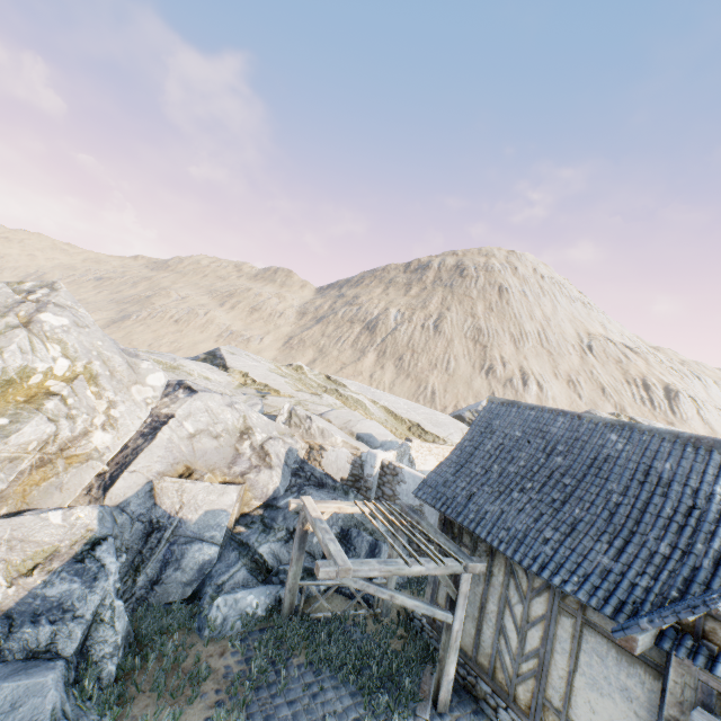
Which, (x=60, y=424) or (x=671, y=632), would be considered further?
(x=60, y=424)

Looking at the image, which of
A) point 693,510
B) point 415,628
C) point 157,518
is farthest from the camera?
point 157,518

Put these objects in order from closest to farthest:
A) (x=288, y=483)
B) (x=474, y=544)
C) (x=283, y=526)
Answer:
(x=474, y=544), (x=283, y=526), (x=288, y=483)

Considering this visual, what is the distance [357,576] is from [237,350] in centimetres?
2171

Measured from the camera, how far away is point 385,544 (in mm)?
11539

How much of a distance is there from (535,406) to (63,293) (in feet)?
50.1

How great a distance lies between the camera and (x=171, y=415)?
12.4 metres

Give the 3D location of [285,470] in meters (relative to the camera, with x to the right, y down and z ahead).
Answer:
(-2.90, 4.25, 13.95)

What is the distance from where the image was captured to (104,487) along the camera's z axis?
386 inches

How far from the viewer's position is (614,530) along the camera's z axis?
22.3 feet

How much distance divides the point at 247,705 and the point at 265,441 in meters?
8.42

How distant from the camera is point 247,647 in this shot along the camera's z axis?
308 inches

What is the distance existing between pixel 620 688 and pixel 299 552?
21.4ft

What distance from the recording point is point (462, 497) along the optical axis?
9008 millimetres

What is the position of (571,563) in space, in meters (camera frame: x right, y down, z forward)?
(3.88, 3.73, 6.62)

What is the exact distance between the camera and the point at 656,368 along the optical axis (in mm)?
68312

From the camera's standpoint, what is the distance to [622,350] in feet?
236

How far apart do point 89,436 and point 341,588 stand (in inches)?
333

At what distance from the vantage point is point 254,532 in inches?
438

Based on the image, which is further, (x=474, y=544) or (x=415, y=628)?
(x=415, y=628)

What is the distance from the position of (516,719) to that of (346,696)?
132 inches

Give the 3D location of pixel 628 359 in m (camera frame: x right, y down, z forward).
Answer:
(51.58, -0.11, 69.50)

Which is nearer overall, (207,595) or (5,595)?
(5,595)
